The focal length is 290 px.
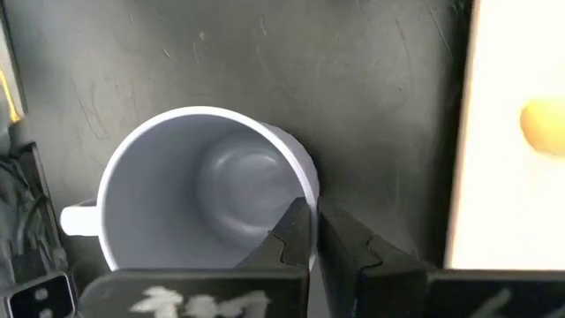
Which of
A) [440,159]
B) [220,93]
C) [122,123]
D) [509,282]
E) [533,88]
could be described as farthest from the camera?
[122,123]

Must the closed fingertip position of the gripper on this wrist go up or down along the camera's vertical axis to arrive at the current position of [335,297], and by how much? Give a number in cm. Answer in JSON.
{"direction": "down", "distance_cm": 1.8}

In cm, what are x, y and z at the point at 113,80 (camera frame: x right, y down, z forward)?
(-13.8, -6.4, 23.1)

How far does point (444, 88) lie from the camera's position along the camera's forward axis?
0.154m

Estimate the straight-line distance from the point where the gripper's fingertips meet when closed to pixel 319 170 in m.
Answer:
0.073

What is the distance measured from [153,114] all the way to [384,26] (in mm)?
173

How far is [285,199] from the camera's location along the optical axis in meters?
0.173

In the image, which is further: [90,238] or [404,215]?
[90,238]

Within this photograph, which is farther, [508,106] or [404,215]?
[404,215]

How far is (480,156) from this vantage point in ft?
0.388

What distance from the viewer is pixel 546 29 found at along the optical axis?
107mm

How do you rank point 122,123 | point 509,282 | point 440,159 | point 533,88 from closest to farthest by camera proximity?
1. point 509,282
2. point 533,88
3. point 440,159
4. point 122,123

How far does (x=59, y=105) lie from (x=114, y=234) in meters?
0.206

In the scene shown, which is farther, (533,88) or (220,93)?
(220,93)

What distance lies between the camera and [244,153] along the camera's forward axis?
176mm

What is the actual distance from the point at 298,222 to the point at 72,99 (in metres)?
0.260

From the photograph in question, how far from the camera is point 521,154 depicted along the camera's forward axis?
0.112 metres

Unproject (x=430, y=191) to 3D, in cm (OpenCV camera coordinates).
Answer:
(8.2, 1.7, 16.0)

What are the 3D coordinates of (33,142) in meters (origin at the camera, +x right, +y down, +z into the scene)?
(-0.234, -0.016, 0.266)

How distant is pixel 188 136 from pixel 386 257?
103 mm

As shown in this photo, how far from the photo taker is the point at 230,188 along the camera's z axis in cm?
17.9

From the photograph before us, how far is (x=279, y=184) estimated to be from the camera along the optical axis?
0.174 m

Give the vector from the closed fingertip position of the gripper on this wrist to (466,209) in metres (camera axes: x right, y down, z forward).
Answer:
(0.067, 0.003, 0.012)

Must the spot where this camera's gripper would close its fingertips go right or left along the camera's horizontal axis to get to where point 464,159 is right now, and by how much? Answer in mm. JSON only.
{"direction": "right", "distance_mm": 66}

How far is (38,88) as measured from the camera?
261 millimetres

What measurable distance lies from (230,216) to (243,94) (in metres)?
0.081

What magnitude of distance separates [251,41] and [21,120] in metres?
0.243
